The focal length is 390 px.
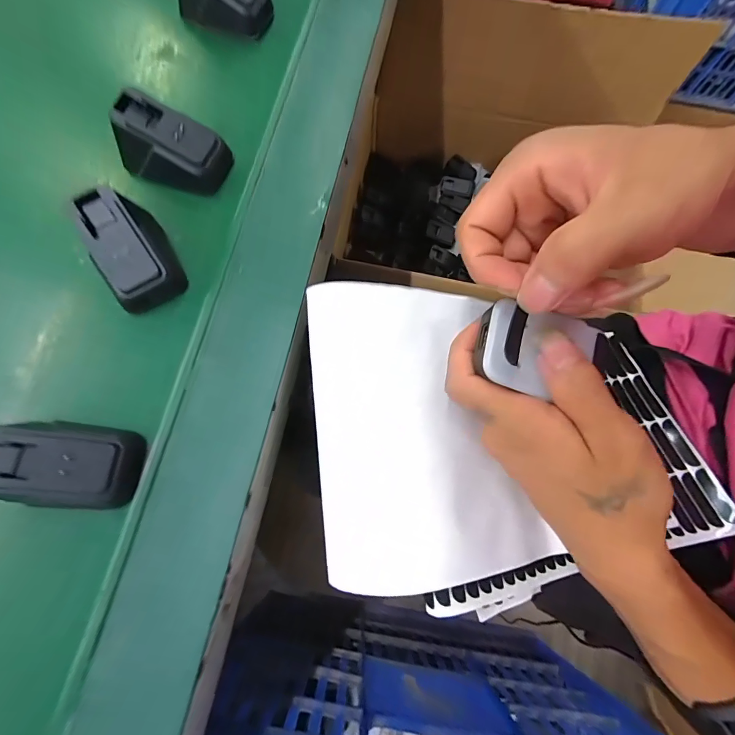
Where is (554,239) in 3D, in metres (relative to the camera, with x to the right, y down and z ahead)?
(0.076, -0.051, 0.158)

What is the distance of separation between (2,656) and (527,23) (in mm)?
2344

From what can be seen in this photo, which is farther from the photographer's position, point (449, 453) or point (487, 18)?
point (487, 18)

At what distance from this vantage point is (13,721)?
1254 mm

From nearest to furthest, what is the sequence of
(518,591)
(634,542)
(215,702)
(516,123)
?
(634,542)
(518,591)
(215,702)
(516,123)

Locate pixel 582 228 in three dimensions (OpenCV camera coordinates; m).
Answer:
(0.084, -0.054, 0.154)

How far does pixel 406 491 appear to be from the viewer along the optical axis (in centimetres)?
22.0

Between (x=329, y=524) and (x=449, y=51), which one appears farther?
(x=449, y=51)

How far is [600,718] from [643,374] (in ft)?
1.149

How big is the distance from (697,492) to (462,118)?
74.1 centimetres

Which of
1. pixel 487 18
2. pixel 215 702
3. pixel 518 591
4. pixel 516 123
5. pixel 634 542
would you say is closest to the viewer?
pixel 634 542

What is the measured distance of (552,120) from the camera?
71.3 centimetres

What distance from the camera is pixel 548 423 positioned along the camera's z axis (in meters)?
0.185

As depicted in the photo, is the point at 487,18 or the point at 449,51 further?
the point at 449,51

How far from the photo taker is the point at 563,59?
61.5 cm

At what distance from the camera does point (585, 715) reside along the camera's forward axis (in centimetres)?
39.1

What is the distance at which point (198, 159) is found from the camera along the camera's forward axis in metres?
0.254

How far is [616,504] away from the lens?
0.596ft

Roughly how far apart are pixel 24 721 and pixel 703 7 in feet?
8.009

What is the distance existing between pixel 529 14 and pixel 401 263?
392 millimetres

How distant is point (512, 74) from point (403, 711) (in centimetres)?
87.7

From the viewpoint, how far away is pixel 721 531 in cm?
25.8

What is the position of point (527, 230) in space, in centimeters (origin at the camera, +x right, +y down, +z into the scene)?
(7.7, -6.6, 18.9)
